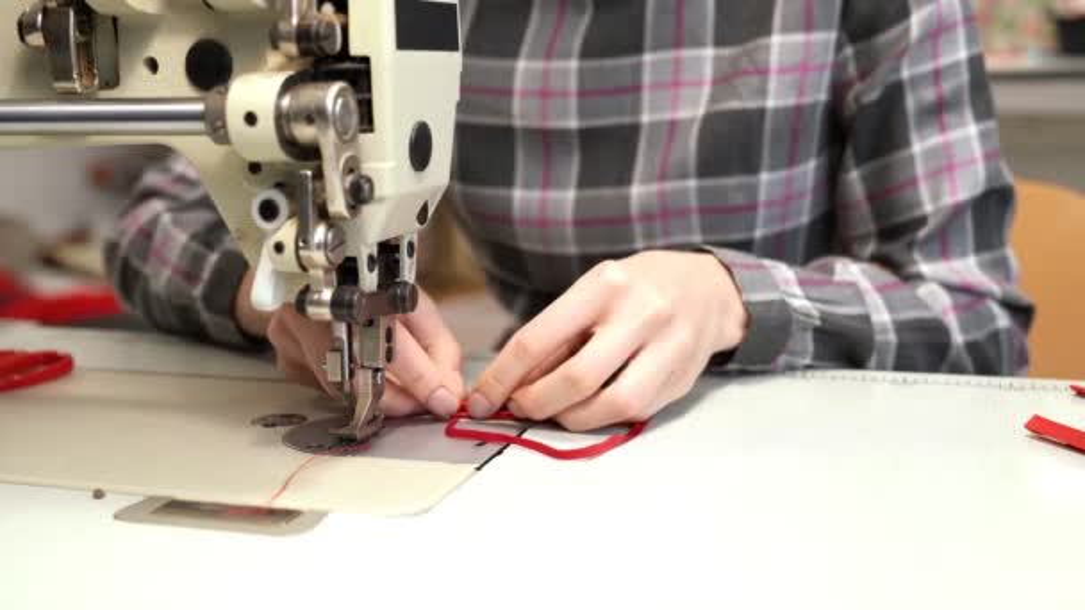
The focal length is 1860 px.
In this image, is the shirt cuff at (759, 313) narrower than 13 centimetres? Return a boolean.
true
